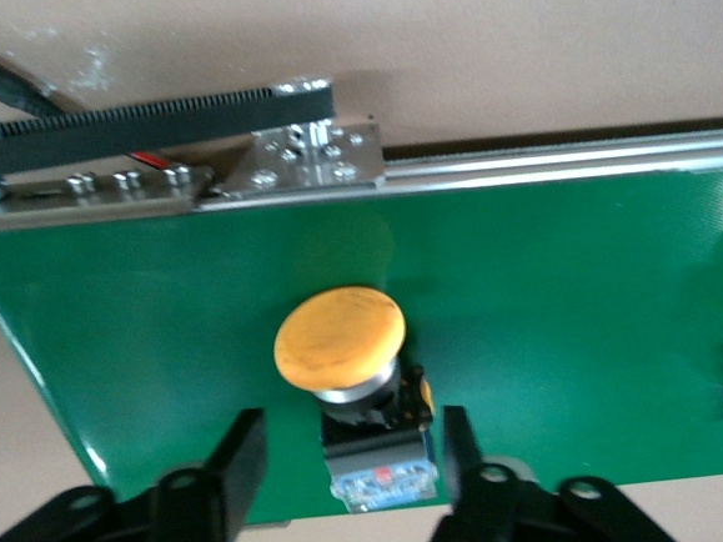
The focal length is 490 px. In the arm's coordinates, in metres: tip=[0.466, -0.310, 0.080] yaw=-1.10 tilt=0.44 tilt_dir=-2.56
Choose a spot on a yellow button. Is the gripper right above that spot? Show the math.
Yellow button: at (346, 332)
Where the gripper would land: (354, 430)
Gap right in the image ~ 0.000 m
Gap up in the image ~ 0.039 m
Image right, in the arm's axes = (cos(yaw), sin(yaw)) = (cos(-1.10), sin(-1.10)) = (0.454, -0.891)
Image up, in the arm's axes = (-sin(yaw), cos(yaw)) = (0.891, 0.454)
Move = gap right * image right + gap up * image up = 0.000 * (0.454, -0.891) + 0.039 * (0.891, 0.454) = (0.035, 0.018) m
Goal = tip + move = (0.466, -0.310) + (0.035, 0.018) = (0.501, -0.292) m
Distance to move = sqrt(0.035**2 + 0.018**2) = 0.039 m
Lined up (within 0.02 m)? 0.039 >= 0.02, so no
